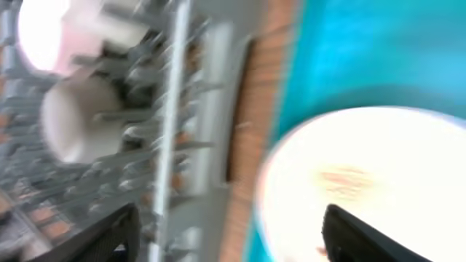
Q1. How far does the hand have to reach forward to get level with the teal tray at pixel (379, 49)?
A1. About 5 in, forward only.

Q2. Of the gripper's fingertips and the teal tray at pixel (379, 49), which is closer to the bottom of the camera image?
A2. The gripper's fingertips are nearer the bottom of the camera image than the teal tray at pixel (379, 49).

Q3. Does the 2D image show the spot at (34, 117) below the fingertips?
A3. No.

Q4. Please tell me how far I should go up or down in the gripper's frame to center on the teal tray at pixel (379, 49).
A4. Shift 2 in up.

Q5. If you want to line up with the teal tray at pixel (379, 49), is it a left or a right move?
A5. Should be right.

